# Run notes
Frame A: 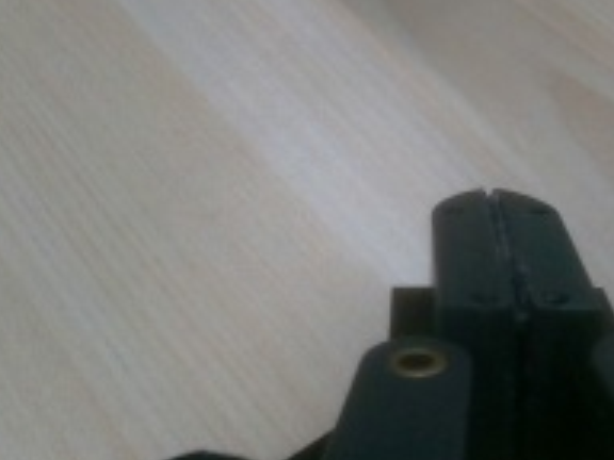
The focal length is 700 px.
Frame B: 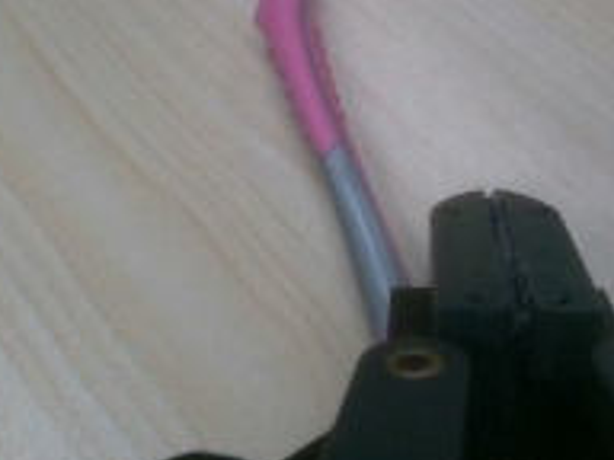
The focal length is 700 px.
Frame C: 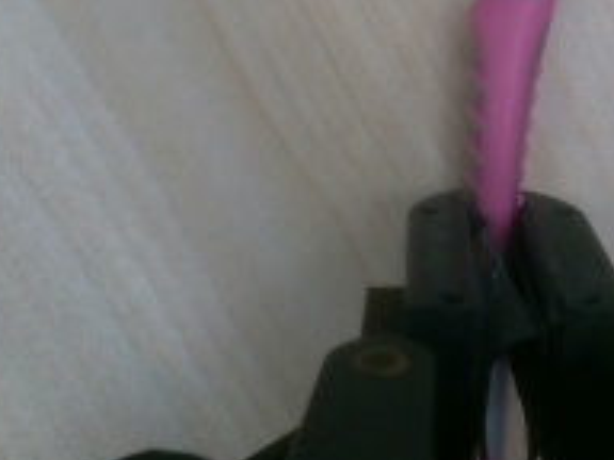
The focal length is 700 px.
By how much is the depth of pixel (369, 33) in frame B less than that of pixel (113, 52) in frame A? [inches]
1.8

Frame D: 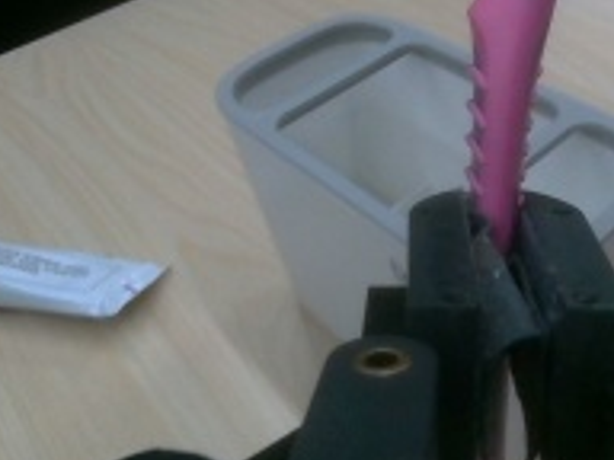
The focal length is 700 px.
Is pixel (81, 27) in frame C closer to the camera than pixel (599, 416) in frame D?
no

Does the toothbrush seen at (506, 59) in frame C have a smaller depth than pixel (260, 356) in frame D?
yes

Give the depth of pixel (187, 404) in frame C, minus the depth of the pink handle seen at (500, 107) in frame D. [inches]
1.5

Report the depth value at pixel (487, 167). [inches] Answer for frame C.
3.6

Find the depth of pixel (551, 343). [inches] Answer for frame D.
2.9

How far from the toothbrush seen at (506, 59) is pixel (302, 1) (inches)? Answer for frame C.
1.4

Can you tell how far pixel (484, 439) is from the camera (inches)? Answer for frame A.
3.0

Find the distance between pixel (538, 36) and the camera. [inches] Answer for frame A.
6.5

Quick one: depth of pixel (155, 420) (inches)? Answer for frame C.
5.0

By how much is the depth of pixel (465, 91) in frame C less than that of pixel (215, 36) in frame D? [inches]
16.1

